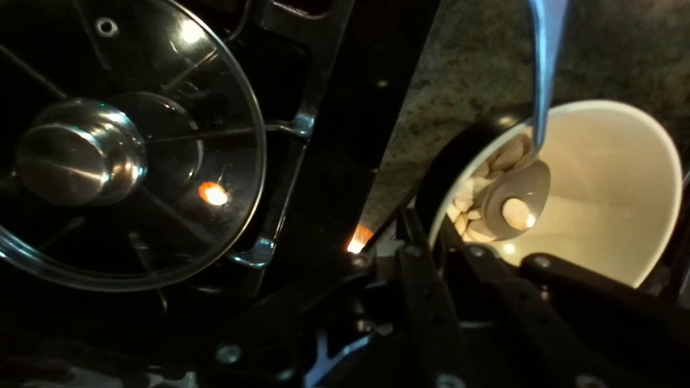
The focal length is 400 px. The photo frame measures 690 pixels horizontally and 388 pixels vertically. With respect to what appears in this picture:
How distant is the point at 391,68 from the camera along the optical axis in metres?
0.31

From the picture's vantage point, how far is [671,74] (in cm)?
34.4

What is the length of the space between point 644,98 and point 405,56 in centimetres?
22.1

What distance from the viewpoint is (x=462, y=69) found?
0.32 meters

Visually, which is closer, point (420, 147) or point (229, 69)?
point (229, 69)

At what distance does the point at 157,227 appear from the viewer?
270mm

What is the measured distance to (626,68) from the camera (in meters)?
0.34

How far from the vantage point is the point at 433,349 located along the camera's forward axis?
7.7cm

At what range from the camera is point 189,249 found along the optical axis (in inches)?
10.89

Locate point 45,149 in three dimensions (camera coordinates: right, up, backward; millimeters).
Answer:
(-158, 24, -207)

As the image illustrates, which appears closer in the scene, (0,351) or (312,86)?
(312,86)

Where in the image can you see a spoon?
(544, 75)

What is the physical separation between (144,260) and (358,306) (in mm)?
211

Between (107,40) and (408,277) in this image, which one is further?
(107,40)

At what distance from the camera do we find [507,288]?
3.96 inches

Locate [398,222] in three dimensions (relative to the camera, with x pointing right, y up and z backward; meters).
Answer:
(0.020, -0.011, -0.157)

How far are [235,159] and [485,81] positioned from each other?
21.2 cm

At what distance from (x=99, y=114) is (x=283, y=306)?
191 millimetres
